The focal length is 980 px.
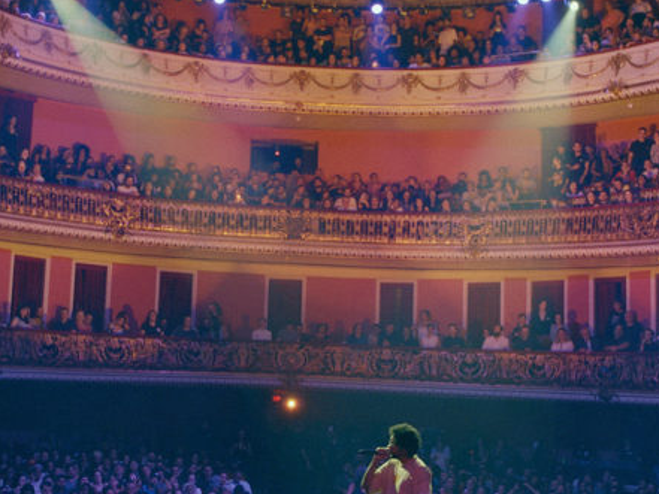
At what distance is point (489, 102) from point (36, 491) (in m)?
14.5

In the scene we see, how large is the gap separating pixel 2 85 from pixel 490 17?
1279 centimetres

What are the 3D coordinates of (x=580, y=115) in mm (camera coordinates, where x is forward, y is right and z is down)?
(24931, 6287, -3299)

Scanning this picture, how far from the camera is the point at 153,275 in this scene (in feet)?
81.0

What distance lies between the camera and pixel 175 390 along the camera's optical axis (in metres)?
23.1

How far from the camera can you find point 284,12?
2616cm

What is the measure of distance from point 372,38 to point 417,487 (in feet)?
65.6

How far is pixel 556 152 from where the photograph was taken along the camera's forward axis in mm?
25442

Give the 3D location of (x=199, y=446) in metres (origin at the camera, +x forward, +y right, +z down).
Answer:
(23.22, -3.09, 4.76)

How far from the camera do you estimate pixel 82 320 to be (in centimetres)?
2167

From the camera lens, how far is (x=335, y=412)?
2375 cm

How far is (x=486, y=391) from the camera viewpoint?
70.7ft

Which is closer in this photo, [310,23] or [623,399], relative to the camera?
[623,399]

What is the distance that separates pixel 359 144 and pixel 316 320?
16.4ft

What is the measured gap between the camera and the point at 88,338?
20.9 meters

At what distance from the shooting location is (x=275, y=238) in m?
23.5

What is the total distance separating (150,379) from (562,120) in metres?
12.2

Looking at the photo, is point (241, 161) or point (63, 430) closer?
point (63, 430)

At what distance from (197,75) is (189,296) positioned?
18.3 feet

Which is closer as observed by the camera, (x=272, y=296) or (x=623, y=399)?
(x=623, y=399)

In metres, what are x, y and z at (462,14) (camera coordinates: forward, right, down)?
(26.50, 3.56, -6.25)
